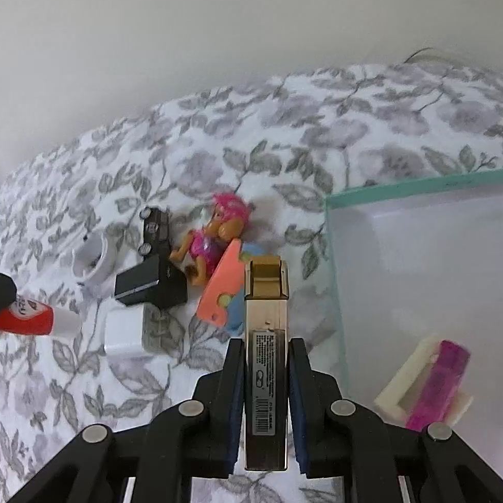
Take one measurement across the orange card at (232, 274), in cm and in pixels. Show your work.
True size: about 6.7 cm
Endpoints: (217, 326), (242, 242)
Apparent size = sqrt((242 - 217)^2 + (326 - 242)^2) = 88 px
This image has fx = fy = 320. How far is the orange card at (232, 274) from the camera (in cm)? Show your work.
Distance = focal length * true size / apparent size = 320 * 6.7 / 88 = 24.4 cm
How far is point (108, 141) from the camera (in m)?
0.464
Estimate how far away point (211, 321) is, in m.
0.221
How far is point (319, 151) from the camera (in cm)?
29.3
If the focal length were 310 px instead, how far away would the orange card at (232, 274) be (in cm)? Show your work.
Distance = focal length * true size / apparent size = 310 * 6.7 / 88 = 23.6 cm
